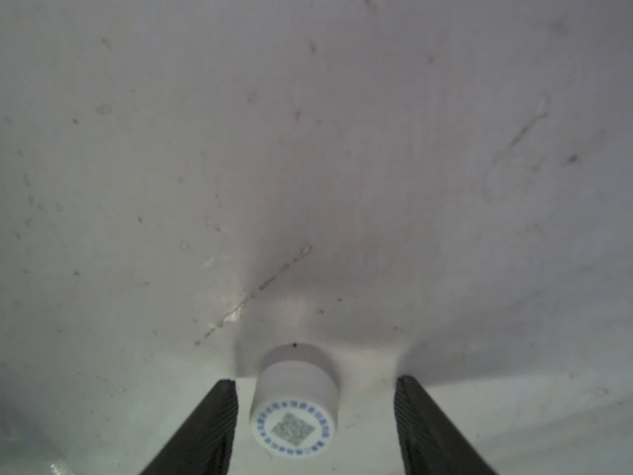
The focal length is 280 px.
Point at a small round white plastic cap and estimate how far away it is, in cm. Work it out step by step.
Location: (294, 410)
Opposite edges: (252, 405), (337, 413)
Apparent size = √((337 - 252)² + (413 - 405)²) = 85 px
Physical size ≈ 2.8 cm
Distance from the camera = focal length × physical size / apparent size = 280 × 2.8 / 85 = 9.2 cm
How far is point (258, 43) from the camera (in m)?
0.07
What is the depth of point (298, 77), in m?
0.07
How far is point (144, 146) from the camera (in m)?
0.08
